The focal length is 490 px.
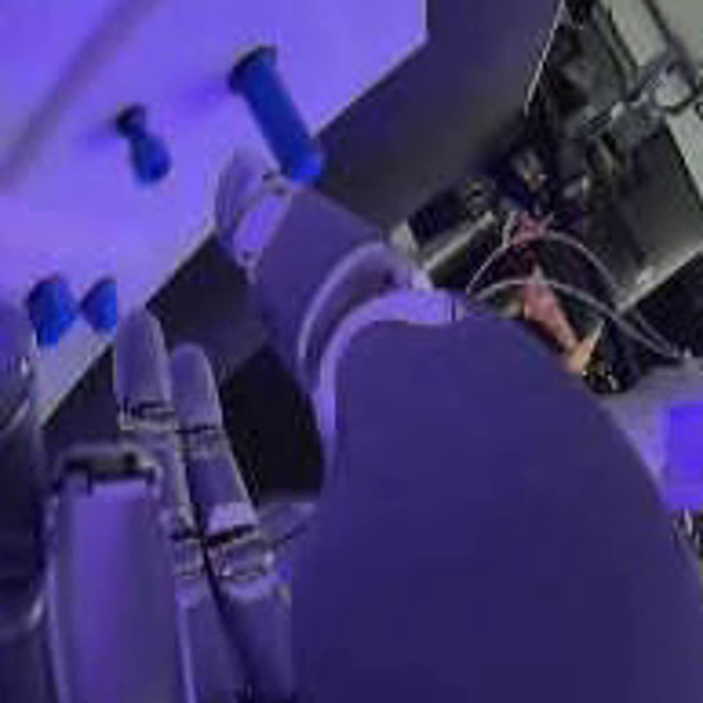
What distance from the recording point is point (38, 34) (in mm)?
102

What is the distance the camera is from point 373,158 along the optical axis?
0.37 m

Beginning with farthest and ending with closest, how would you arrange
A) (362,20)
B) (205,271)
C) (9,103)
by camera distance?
(205,271), (362,20), (9,103)

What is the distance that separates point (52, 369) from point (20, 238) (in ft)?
0.41

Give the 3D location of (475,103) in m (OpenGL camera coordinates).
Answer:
(0.113, 0.183, -0.423)

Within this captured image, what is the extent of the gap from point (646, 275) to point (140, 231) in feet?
4.59

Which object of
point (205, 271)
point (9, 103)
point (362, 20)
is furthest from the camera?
point (205, 271)

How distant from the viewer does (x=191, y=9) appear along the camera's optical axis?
0.13m

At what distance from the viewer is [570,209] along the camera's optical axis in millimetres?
572

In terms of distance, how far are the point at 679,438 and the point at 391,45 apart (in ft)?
1.29

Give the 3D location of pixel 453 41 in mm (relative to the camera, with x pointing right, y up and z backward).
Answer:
(65, 159, -288)

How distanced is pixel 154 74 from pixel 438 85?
241mm

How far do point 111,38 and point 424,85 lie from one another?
0.24 metres

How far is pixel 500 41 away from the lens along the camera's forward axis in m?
0.34

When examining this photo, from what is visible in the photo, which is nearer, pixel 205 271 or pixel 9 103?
pixel 9 103

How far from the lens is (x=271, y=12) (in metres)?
0.16

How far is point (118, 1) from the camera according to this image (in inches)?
4.47

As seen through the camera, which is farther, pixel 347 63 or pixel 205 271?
pixel 205 271

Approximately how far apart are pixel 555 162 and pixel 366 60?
16.06 inches

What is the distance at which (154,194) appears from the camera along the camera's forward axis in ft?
0.67

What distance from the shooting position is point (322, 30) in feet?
0.63

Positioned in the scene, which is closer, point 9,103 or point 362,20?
point 9,103

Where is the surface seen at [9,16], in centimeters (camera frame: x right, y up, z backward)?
(-8.1, 6.8, -9.1)
